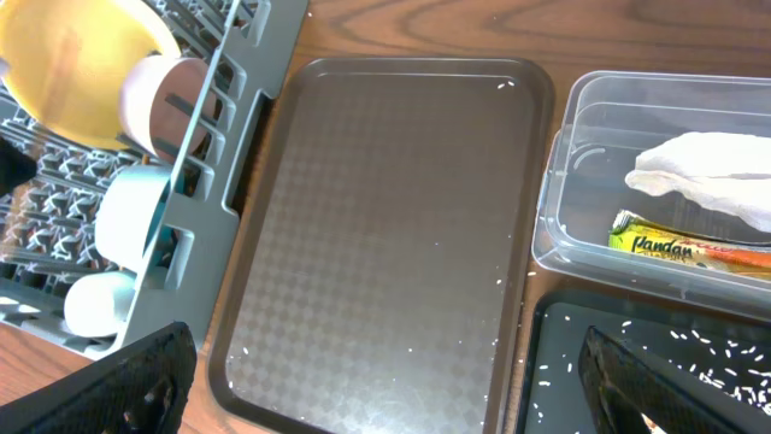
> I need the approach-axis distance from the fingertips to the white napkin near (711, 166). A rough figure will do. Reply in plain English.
The approach depth from the fingertips to the white napkin near (711, 166) is about 22 centimeters.
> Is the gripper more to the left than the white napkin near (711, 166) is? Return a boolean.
True
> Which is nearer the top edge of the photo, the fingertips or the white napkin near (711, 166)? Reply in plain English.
The white napkin near (711, 166) is nearer the top of the photo than the fingertips.
